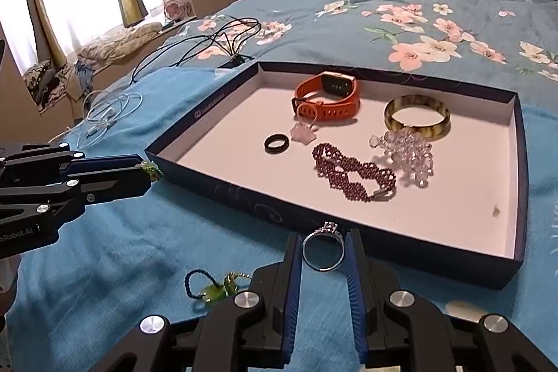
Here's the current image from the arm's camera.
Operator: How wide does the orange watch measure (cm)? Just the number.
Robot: 6.5
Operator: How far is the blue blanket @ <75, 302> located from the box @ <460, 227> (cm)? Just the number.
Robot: 29.3
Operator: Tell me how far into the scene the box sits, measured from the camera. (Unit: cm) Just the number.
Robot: 18.6
